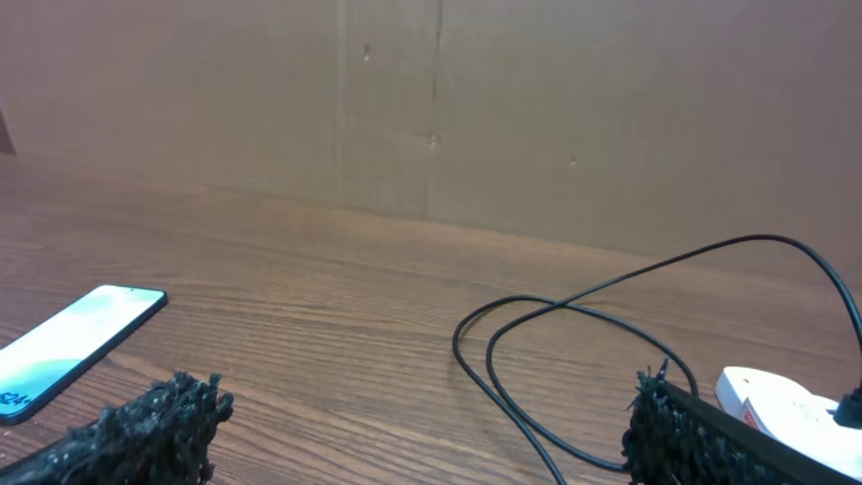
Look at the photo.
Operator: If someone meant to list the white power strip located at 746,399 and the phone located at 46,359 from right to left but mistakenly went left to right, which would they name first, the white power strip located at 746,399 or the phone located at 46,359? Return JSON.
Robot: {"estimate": "the phone"}
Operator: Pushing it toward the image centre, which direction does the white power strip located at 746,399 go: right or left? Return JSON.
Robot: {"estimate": "left"}
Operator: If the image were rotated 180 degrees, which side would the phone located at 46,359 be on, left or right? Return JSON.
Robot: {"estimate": "right"}
